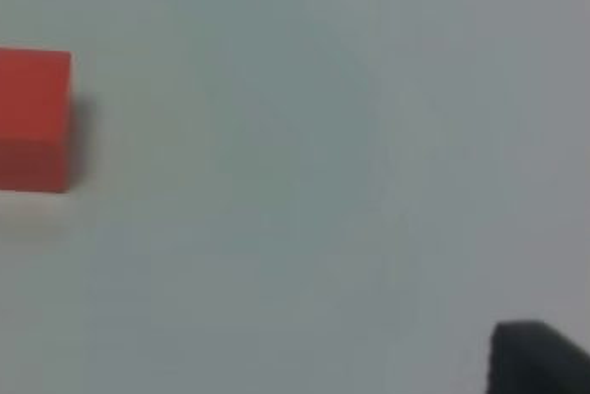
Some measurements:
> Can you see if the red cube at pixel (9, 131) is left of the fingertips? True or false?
True
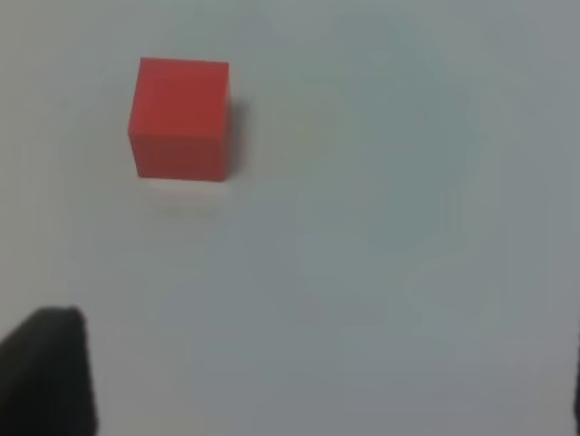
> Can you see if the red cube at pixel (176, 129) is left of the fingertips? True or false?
True
